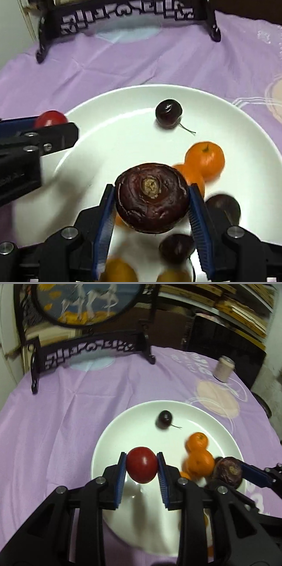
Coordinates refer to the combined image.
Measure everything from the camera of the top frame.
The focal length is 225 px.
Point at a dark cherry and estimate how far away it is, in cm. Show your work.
Pixel: (168, 113)
Edges: (155, 114), (182, 114)
Apparent size = 182 - 155 = 27 px
Actual size ≈ 2.9 cm
Depth = focal length × actual size / apparent size = 225 × 2.9 / 27 = 24.2 cm
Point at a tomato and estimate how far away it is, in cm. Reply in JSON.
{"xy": [52, 118], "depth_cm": 15.3}
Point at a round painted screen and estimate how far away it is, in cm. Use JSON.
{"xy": [120, 5], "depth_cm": 41.6}
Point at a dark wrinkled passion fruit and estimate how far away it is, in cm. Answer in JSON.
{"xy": [152, 197], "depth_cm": 10.7}
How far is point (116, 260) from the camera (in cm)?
14.3
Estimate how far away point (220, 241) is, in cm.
7.3
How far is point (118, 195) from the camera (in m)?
0.110
